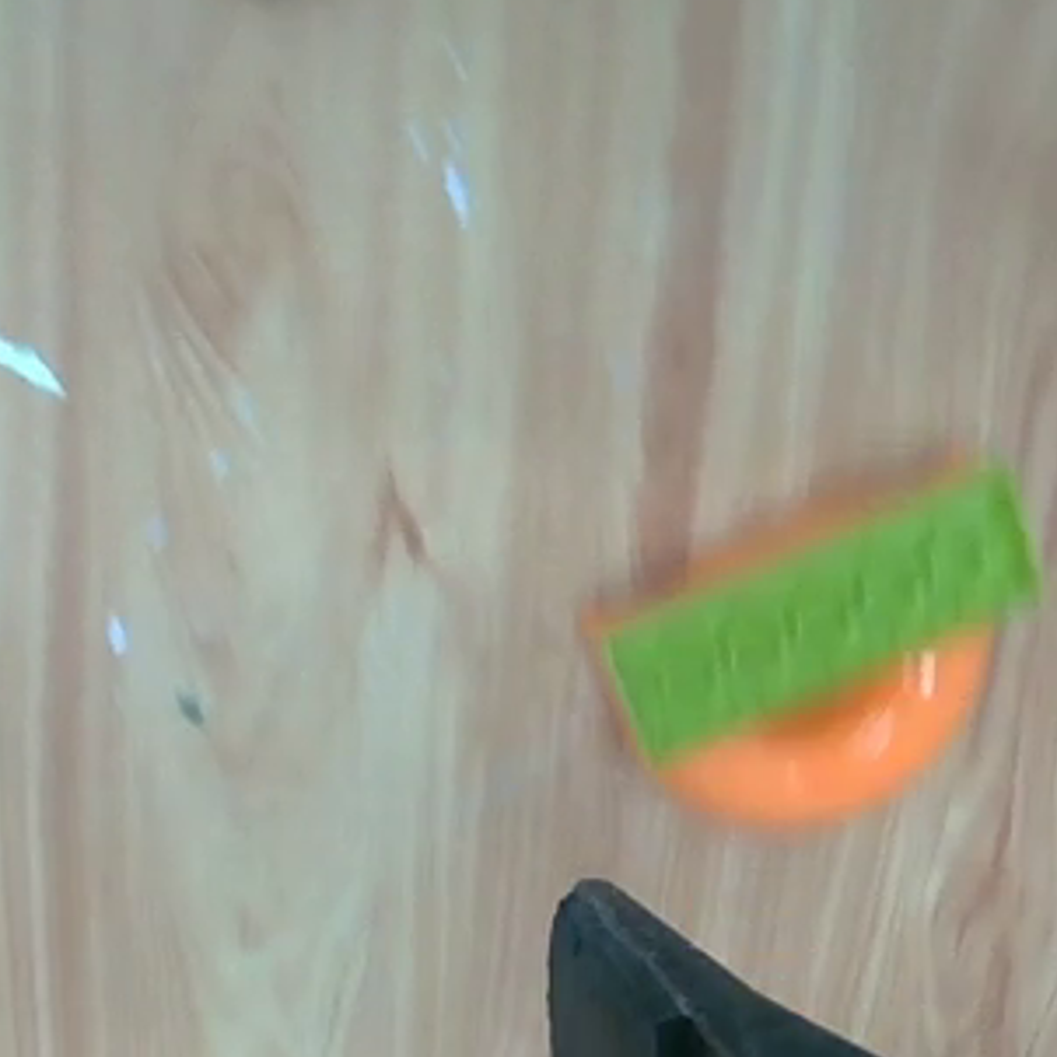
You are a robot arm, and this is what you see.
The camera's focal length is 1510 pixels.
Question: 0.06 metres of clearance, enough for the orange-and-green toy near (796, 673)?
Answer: No.

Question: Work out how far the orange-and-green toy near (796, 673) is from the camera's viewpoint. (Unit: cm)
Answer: Approximately 33.8 centimetres.

